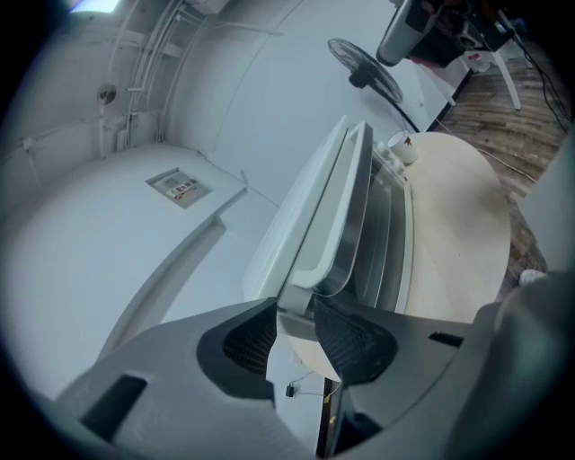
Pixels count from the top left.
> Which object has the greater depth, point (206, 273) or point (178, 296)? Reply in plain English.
Point (206, 273) sits farther back.
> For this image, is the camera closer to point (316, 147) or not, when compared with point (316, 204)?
No.
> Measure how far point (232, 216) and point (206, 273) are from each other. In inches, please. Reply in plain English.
I get 24.2 in.
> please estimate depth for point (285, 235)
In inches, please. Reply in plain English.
That's 5.1 in.
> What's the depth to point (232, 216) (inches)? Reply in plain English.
It's about 50.9 in away.
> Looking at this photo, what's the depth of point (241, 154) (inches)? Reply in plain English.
Looks like 60.2 in.
